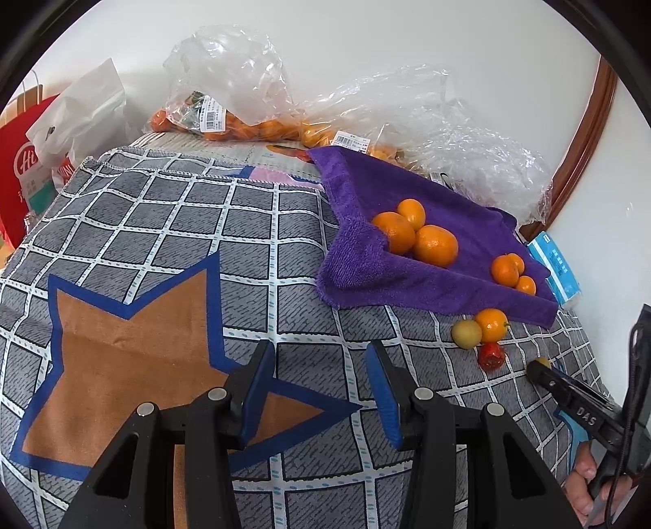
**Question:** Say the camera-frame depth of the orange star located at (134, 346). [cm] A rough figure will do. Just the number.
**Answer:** 10

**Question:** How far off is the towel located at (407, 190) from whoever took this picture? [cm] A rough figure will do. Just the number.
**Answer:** 32

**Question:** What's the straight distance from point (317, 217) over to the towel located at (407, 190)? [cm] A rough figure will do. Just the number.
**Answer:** 17

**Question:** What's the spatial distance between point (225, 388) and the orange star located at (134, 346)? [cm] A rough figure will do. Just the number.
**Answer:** 6

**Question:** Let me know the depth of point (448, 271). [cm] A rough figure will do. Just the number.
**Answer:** 17

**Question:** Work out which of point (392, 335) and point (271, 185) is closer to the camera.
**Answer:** point (392, 335)

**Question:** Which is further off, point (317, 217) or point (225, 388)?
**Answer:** point (317, 217)

